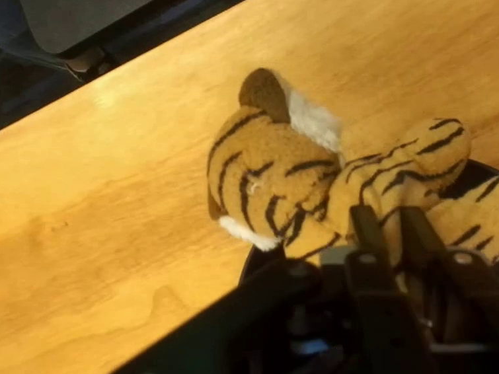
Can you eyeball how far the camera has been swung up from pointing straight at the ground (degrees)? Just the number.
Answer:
18
